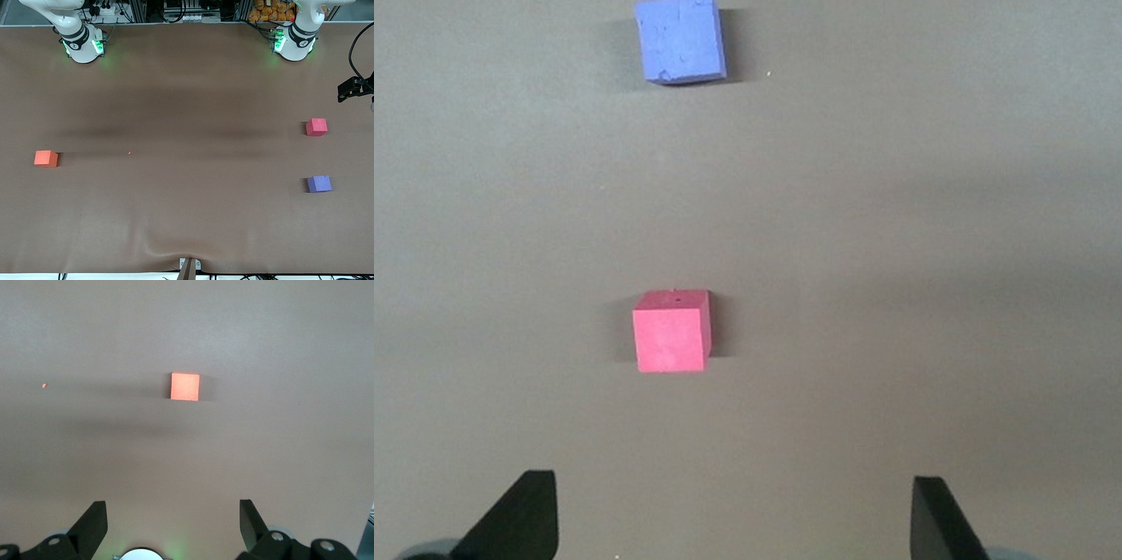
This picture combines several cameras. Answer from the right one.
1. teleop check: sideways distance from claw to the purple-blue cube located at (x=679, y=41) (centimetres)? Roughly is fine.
Left by 6 centimetres
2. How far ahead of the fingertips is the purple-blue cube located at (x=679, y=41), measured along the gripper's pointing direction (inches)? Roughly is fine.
About 13 inches
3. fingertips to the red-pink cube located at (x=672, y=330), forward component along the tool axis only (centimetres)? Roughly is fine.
About 37 centimetres
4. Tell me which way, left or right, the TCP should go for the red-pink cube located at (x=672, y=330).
Left
